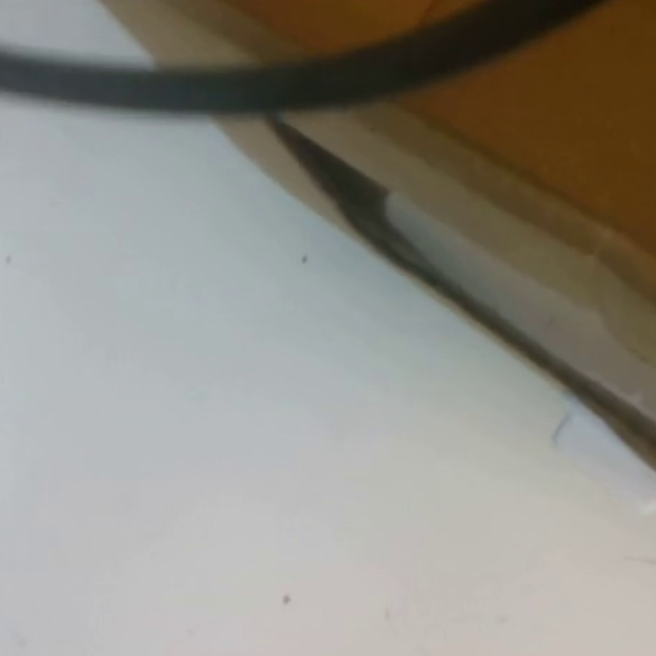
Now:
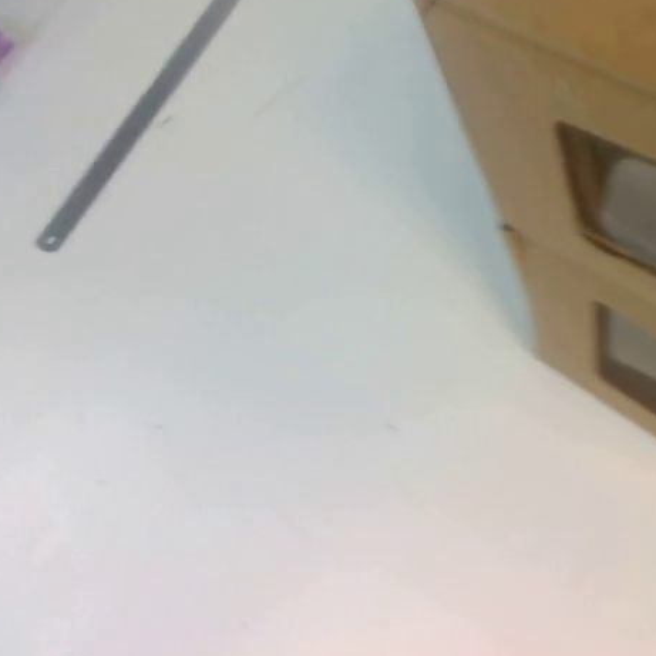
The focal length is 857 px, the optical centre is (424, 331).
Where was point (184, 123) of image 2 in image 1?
out of view
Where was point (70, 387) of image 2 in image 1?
out of view
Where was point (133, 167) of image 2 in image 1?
out of view
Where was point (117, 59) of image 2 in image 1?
out of view
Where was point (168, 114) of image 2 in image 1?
out of view
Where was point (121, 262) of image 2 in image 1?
out of view
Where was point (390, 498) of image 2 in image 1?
[310, 347]
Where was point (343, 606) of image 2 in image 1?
[253, 473]
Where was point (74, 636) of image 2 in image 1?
out of view
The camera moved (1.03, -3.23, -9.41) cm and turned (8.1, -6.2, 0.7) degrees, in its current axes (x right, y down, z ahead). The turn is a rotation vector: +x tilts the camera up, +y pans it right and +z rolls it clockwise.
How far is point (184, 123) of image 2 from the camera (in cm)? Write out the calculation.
In image 1: out of view, so can't triangulate
Estimated depth ~ 72.2 cm
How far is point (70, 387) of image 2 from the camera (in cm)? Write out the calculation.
In image 1: out of view, so can't triangulate
Estimated depth ~ 62.8 cm
